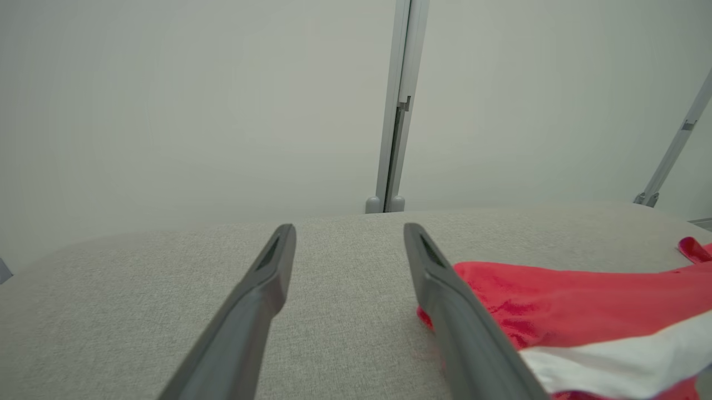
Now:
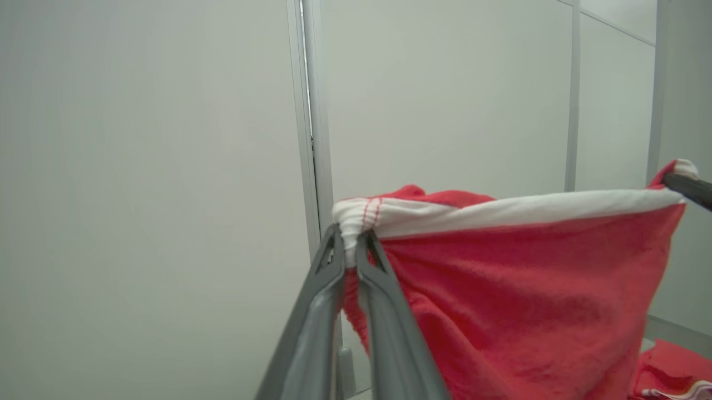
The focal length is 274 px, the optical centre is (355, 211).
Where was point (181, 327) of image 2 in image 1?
[268, 137]
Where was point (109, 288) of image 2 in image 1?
[210, 82]
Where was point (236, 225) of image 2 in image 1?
[326, 40]
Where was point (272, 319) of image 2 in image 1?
[346, 152]
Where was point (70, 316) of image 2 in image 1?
[179, 103]
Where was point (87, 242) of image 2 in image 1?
[192, 30]
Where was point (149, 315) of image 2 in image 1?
[242, 118]
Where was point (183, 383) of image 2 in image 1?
[265, 188]
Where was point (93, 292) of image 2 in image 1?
[197, 83]
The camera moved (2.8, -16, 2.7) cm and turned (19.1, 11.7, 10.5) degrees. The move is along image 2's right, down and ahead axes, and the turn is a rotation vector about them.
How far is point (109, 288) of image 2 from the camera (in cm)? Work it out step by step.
Match in image 1: (210, 82)
Lens distortion: too large to triangulate
Estimated depth ≈ 49.8 cm
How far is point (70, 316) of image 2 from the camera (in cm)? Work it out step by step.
Match in image 1: (179, 103)
Lens distortion: too large to triangulate
Estimated depth ≈ 47.5 cm
